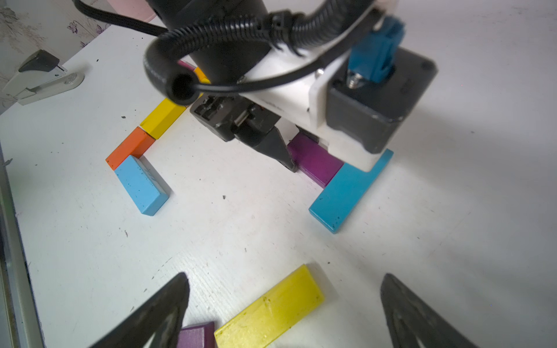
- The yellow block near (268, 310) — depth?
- Approx. 155 millimeters.
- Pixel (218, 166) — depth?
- Approx. 238 millimeters.
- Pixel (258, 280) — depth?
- Approx. 178 millimeters.
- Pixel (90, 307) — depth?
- Approx. 205 millimeters.
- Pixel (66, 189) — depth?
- Approx. 283 millimeters.
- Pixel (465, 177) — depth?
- Approx. 174 millimeters.
